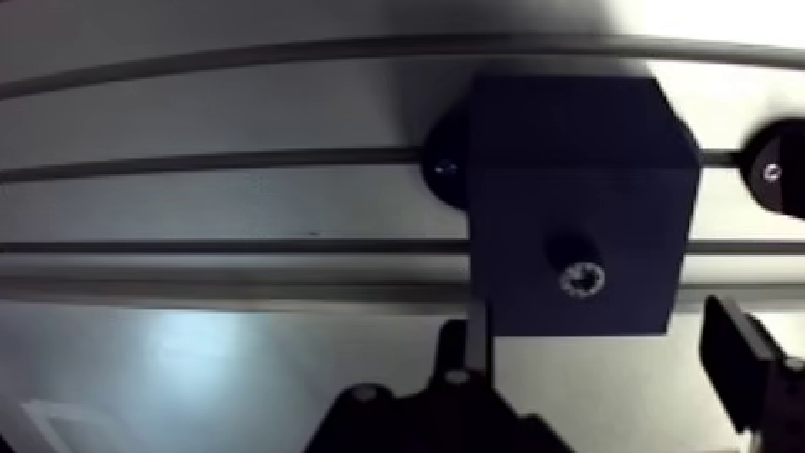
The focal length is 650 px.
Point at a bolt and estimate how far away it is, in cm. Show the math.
Location: (584, 275)
Opposite edges: (559, 280), (604, 280)
Apparent span = 604 - 559 = 45 px
True span ≈ 1.5 cm
Depth = focal length · true span / apparent span = 650 · 1.5 / 45 = 21.7 cm
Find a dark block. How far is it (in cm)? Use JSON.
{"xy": [584, 151], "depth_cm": 20.3}
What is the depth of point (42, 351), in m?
0.352
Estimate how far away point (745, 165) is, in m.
0.265
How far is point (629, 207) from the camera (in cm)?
20.4
